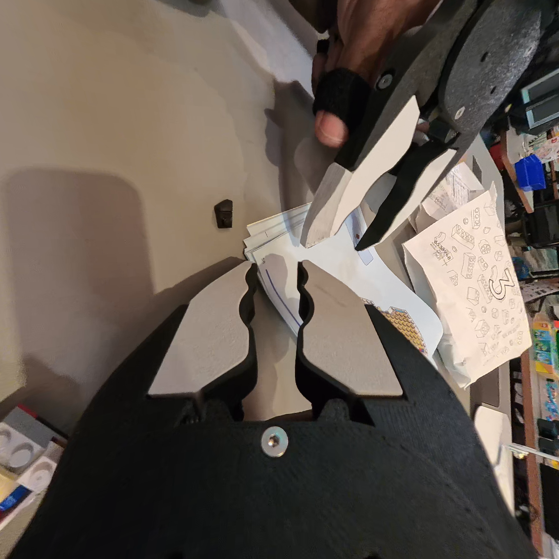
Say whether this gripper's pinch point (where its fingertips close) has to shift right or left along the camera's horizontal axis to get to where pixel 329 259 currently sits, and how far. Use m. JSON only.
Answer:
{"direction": "right", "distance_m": 0.041}

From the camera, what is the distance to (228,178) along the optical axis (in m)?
0.148

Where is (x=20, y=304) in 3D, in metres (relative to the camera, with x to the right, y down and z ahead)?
(-0.100, 0.010, 0.091)

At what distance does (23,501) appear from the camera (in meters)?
0.071

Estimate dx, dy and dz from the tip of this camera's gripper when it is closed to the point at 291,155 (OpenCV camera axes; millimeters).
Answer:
(10, -88, 38)

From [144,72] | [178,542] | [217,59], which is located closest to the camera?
[178,542]

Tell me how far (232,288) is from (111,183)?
7.8 centimetres

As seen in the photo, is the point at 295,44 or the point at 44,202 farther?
the point at 295,44

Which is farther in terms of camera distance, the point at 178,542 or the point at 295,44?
the point at 295,44

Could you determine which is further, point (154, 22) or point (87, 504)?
point (154, 22)

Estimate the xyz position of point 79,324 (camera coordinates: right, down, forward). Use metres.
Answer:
(-0.085, 0.019, 0.100)

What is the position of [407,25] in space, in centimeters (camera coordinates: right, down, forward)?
(6.2, -12.3, 11.4)

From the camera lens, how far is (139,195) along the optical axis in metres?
0.118

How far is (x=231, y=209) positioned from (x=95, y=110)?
0.076 metres

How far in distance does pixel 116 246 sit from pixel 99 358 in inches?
1.99

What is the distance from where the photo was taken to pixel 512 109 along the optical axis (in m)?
1.353

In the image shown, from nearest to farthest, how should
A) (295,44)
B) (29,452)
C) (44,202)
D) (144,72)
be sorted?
1. (29,452)
2. (44,202)
3. (144,72)
4. (295,44)

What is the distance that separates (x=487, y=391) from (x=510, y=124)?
7.000ft

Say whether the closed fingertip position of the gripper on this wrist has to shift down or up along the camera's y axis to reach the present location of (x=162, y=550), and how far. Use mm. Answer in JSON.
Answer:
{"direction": "down", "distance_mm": 51}

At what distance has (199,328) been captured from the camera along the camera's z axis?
8.3cm

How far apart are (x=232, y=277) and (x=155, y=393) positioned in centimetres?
5.8

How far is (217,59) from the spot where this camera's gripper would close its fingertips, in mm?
141

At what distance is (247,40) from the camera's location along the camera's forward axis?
6.64 inches

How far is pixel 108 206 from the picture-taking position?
0.362ft

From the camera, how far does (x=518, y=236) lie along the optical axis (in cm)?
342.6

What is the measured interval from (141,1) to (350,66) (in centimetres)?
12.1

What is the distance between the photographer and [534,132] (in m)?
1.456
